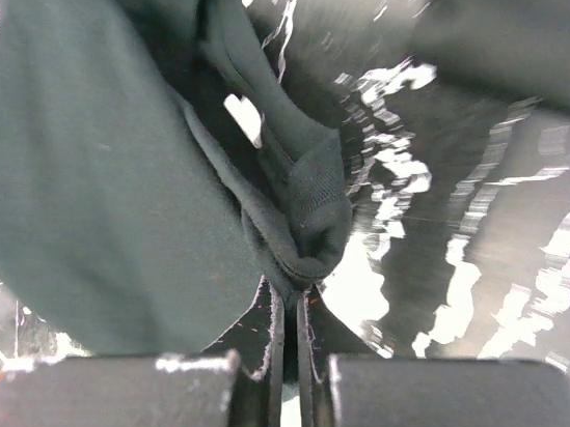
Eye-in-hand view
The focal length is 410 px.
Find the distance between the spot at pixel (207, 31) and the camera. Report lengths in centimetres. 22.3
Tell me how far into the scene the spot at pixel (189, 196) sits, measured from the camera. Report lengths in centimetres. 22.7
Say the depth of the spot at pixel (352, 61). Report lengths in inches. 8.8
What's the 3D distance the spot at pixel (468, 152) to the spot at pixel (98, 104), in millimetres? 212
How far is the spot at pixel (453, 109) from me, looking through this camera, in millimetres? 217
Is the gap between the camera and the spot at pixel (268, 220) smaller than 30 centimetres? Yes.
